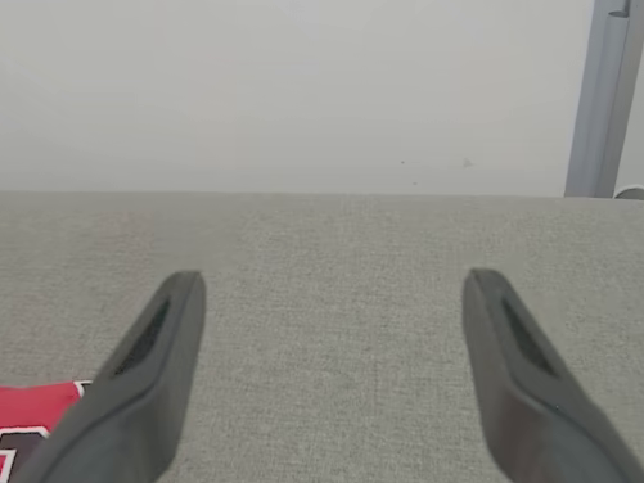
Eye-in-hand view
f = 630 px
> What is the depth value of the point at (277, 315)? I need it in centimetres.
35.8 centimetres
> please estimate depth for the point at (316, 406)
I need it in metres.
0.305 metres
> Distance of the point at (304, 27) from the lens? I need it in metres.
0.596 metres
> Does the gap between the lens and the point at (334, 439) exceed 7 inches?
yes
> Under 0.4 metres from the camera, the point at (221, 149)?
no
